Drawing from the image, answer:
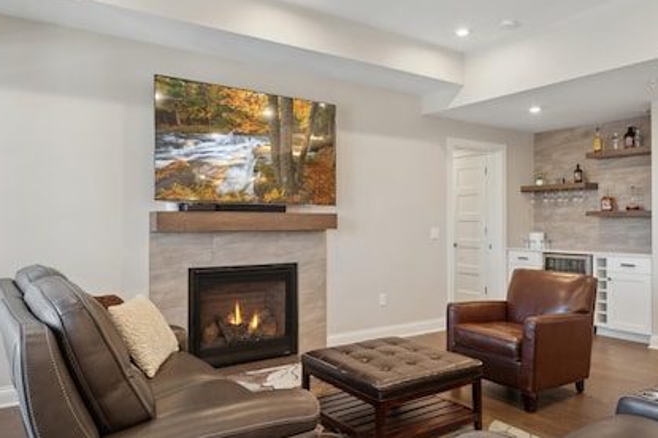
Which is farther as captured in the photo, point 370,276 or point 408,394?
point 370,276

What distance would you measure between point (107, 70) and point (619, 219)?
217 inches

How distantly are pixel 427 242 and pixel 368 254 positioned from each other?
842mm

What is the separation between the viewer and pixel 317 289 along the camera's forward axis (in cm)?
465

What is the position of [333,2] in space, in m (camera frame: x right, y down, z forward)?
(0.04, -1.65, 3.84)

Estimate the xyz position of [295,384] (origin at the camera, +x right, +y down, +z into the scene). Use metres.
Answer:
(-0.24, 1.23, 3.65)

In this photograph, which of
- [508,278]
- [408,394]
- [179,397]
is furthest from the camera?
[508,278]

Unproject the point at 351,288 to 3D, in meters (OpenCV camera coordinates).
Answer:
(0.22, 0.69, 4.90)

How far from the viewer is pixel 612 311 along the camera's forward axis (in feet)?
17.0

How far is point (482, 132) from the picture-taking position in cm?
611

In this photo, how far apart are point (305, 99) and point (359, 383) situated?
288 centimetres

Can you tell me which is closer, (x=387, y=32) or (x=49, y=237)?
(x=49, y=237)

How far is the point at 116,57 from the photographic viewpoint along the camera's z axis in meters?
3.75

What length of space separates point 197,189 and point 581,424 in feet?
10.2

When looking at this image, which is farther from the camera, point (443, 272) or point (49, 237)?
point (443, 272)

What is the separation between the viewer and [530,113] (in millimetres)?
5427

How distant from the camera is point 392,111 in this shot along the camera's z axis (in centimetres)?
525

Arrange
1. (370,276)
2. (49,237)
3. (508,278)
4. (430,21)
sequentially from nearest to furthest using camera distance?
(49,237) → (430,21) → (370,276) → (508,278)

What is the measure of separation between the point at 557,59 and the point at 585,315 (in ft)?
7.15

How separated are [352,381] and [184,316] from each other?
1876mm

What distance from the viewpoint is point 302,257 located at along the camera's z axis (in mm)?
4562

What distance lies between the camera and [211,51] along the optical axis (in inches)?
160

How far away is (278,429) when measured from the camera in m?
1.66
